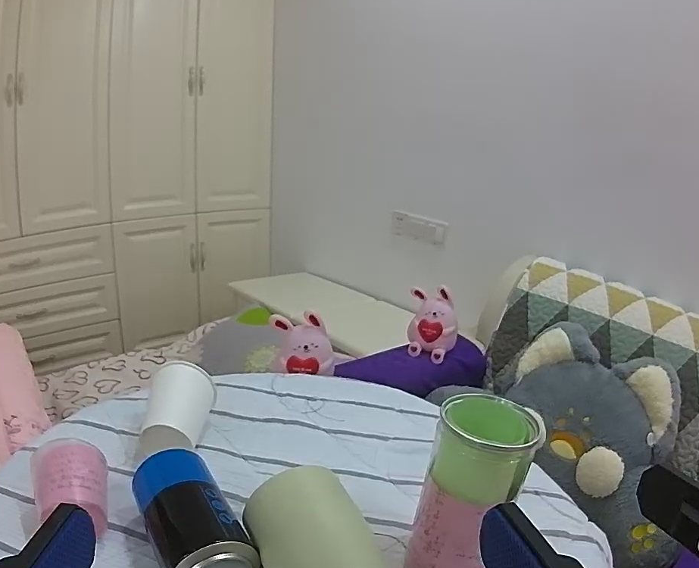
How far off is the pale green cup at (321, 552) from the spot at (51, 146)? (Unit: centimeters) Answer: 191.3 centimeters
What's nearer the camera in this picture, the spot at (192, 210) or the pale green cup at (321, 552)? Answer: the pale green cup at (321, 552)
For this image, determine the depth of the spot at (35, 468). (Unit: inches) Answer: 11.1 inches
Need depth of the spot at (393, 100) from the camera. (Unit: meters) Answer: 1.602 meters
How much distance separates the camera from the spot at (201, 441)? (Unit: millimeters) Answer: 427 millimeters
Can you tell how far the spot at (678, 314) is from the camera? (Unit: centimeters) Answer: 87.4 centimeters
